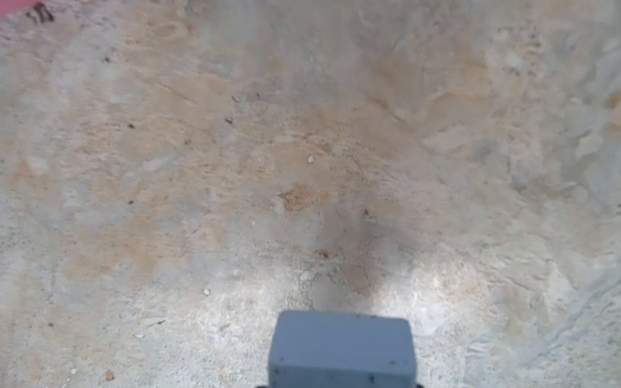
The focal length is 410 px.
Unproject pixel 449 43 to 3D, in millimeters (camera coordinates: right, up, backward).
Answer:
(38, 38, -107)

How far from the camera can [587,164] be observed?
4.46 inches

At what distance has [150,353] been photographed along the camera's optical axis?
14.3 cm

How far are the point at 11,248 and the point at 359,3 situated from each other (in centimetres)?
12.8

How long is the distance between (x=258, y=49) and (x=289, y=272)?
0.063 m

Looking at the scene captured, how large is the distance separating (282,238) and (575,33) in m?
0.099

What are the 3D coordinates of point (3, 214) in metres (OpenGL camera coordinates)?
(-0.094, -0.005, -0.132)

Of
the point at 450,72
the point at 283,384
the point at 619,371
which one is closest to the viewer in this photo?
the point at 283,384

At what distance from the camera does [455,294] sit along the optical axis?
128 mm

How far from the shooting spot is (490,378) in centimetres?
13.6

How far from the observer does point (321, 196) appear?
0.122 m

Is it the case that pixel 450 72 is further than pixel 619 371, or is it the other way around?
pixel 619 371

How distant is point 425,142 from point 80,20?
0.329ft

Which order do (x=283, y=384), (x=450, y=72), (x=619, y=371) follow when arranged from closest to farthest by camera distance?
(x=283, y=384), (x=450, y=72), (x=619, y=371)

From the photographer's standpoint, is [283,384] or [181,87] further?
[181,87]

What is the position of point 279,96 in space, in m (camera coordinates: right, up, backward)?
(-0.009, 0.026, -0.115)

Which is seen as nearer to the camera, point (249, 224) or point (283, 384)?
point (283, 384)

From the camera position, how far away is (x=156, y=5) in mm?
110

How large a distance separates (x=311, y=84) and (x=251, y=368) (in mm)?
90

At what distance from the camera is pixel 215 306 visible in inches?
5.34

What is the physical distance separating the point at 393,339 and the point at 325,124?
5.9 centimetres

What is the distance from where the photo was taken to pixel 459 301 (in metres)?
0.129

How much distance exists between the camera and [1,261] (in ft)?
0.450
